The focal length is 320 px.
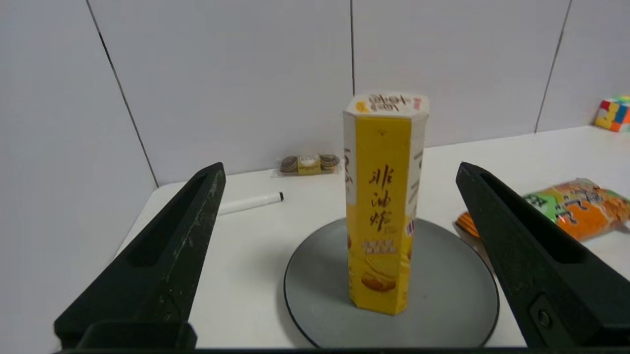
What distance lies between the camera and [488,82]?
0.621 metres

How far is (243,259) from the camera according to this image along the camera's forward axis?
0.424 meters

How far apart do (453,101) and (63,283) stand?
68.4 cm

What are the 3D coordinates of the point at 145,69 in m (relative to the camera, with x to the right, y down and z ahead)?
(-0.276, -0.176, 0.525)

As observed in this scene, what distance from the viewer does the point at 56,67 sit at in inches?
15.13

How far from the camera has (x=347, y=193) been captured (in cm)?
25.9

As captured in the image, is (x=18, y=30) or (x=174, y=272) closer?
(x=174, y=272)

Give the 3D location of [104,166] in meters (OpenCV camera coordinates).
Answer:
(-0.303, -0.011, 0.461)

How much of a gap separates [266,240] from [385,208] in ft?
0.806

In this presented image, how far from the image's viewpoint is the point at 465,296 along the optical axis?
0.325 meters

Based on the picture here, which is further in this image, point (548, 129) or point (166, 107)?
point (548, 129)

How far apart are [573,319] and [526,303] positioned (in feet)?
0.049

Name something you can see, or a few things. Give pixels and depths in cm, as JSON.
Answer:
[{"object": "plate", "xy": [458, 295], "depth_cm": 32.9}, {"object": "box", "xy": [383, 207], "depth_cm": 25.2}]

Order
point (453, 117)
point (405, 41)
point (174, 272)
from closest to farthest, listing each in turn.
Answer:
point (174, 272) → point (405, 41) → point (453, 117)

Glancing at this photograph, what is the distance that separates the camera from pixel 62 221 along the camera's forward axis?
0.365m

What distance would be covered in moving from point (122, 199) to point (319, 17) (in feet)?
1.423

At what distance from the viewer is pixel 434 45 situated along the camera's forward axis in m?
0.571

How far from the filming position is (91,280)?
0.403 m
